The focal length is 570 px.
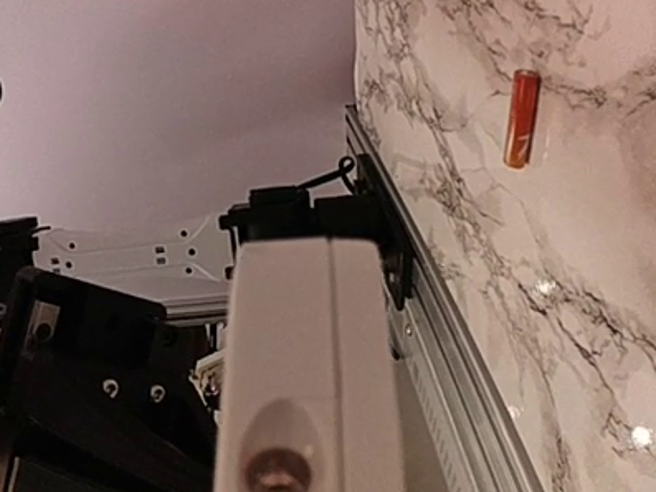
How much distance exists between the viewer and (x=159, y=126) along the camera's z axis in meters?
0.674

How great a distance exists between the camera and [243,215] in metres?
0.501

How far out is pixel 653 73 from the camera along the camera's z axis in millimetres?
145

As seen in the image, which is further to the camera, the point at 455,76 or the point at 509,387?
the point at 455,76

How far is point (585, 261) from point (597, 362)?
3.8 cm

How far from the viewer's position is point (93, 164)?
27.24 inches

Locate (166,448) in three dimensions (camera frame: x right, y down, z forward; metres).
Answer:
(-0.044, 0.056, 0.146)

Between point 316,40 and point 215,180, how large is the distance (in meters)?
0.224

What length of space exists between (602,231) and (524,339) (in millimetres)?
88

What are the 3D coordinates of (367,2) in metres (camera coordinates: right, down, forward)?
(0.041, -0.232, 0.511)

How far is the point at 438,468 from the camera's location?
1.360ft

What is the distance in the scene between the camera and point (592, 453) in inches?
7.85

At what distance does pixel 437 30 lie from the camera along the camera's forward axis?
331 mm

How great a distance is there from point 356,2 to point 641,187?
0.474 meters

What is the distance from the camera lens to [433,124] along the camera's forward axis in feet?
1.215

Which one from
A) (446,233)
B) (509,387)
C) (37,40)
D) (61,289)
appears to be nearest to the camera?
(61,289)

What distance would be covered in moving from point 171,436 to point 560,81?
0.631 ft

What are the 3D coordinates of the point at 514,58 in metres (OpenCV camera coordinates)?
(0.085, -0.083, 0.236)

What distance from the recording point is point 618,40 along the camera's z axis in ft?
0.521

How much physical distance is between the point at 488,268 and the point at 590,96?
13.5 centimetres

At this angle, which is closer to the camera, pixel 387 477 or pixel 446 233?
pixel 387 477

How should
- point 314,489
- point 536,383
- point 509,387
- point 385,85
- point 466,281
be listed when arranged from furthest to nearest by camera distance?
point 385,85 → point 466,281 → point 509,387 → point 536,383 → point 314,489

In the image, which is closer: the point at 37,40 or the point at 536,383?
the point at 536,383
